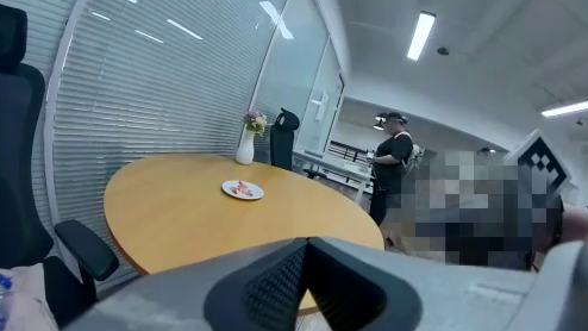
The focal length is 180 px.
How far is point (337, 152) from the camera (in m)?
4.106
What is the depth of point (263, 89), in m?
1.315
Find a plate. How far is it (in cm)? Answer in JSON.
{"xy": [227, 189], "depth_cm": 57.0}
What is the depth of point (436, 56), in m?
2.637
